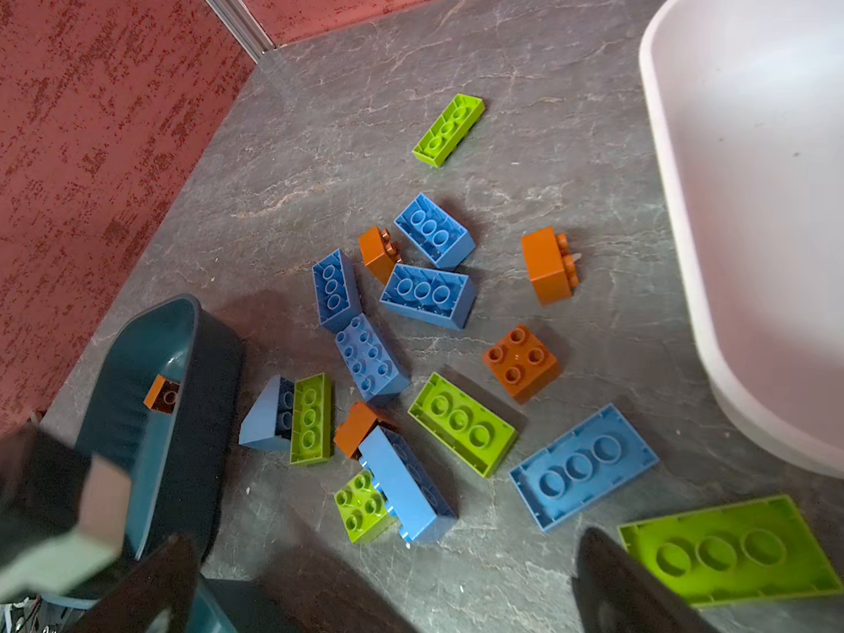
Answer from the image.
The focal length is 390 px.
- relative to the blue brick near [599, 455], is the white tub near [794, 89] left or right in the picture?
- right
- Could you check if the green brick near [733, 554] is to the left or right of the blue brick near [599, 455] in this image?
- right
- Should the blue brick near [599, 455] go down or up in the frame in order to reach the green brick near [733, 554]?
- down
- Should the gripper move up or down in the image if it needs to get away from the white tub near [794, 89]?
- down
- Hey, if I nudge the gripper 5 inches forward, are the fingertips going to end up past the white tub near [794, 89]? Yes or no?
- no
